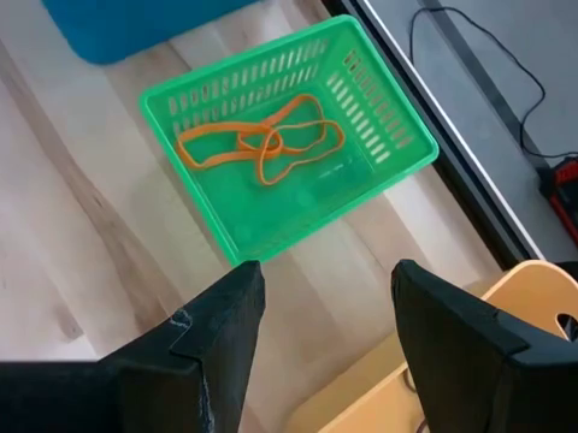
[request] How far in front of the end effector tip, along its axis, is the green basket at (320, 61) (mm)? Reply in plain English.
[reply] About 206 millimeters.
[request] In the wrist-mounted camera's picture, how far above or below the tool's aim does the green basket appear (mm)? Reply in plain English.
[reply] Move 58 millimeters up.
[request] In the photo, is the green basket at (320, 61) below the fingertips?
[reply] No.
